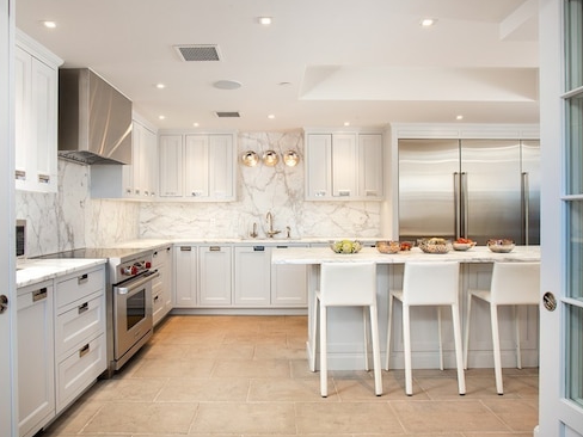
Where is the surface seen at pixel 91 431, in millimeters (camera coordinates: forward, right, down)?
(2399, -1129, 1201)

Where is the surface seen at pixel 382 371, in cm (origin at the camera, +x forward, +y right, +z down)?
(335, 70, 118)

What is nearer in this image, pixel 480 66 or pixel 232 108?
pixel 480 66

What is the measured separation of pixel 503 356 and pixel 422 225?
1.98 meters

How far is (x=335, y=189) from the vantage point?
18.2ft

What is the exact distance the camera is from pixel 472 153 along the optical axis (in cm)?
525

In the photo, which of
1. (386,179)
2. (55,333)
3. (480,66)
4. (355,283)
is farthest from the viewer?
(386,179)

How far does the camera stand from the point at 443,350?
11.4ft

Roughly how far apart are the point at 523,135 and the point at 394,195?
66.6 inches

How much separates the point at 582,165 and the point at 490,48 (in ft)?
6.71

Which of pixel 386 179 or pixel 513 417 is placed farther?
pixel 386 179

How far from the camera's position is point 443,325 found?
11.2ft

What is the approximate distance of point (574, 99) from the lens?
1.48 metres

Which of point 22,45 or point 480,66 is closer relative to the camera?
point 22,45

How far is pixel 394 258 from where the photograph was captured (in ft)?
10.2

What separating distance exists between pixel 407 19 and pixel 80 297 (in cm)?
266

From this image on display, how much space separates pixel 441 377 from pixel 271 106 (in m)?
2.95

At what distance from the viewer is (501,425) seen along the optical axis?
2532 millimetres

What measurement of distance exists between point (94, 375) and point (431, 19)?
3.18 meters

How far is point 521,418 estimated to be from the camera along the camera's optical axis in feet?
8.61

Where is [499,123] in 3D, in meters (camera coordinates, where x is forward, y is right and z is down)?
(5.23, 2.46, -1.12)

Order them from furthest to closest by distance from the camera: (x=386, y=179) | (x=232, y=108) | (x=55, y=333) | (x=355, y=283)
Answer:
(x=386, y=179) > (x=232, y=108) > (x=355, y=283) > (x=55, y=333)

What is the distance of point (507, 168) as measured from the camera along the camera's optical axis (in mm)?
5237
